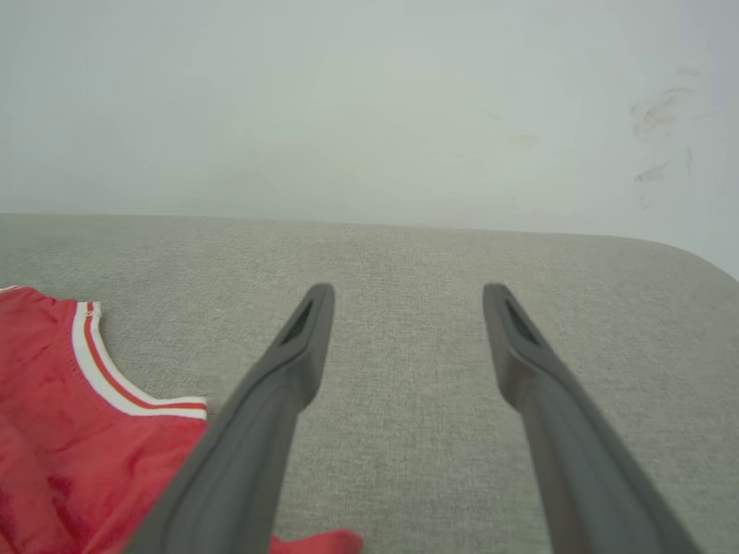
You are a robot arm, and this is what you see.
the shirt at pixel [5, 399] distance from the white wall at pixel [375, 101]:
19.7 in
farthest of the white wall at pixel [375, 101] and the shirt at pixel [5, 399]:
the white wall
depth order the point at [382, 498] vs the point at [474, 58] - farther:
the point at [474, 58]
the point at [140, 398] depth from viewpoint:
8.7 in
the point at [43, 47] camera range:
22.3 in
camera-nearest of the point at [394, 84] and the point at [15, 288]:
the point at [15, 288]
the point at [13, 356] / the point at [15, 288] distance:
3.3 in
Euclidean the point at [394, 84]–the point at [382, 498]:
20.1 in
